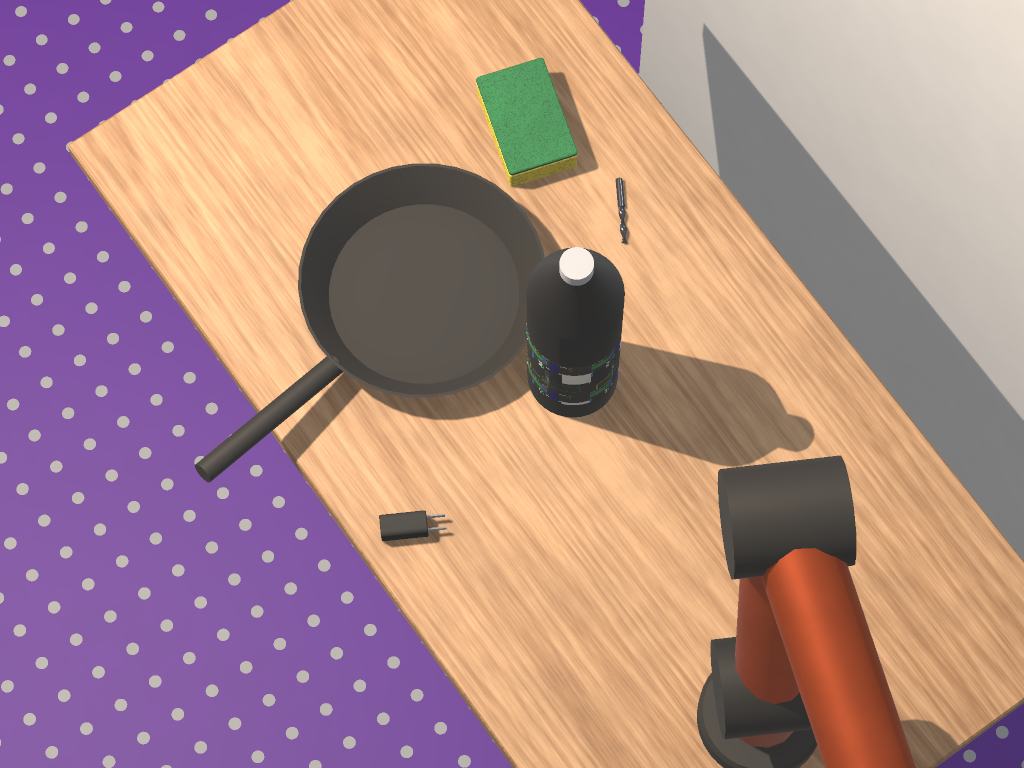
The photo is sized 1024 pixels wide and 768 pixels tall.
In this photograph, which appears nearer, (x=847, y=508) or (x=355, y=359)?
(x=847, y=508)

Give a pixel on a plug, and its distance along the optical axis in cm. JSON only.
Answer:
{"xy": [406, 525], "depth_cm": 281.6}

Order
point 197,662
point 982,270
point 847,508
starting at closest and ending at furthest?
1. point 847,508
2. point 982,270
3. point 197,662

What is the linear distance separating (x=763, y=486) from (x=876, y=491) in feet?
1.71

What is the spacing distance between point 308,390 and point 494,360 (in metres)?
0.18

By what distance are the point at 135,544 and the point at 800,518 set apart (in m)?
1.57

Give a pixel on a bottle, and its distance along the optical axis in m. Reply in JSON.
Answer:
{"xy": [574, 331], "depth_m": 2.643}

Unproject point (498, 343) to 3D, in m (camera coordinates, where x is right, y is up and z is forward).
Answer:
(-0.013, 0.039, 2.891)

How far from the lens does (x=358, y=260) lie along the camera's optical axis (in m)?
2.92

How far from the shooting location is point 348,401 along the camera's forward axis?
287.8 centimetres

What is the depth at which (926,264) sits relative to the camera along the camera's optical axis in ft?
10.97

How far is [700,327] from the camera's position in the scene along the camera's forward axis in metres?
2.90

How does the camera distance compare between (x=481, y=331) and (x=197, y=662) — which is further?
(x=197, y=662)

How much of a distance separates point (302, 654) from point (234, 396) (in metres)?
0.35

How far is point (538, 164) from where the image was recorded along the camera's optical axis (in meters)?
2.91

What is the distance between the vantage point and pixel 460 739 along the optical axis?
365.9 centimetres

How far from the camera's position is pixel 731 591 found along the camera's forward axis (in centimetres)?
281.8

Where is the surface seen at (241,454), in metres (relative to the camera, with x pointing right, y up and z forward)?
(-0.254, -0.066, 2.801)

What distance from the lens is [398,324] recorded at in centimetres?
289.8
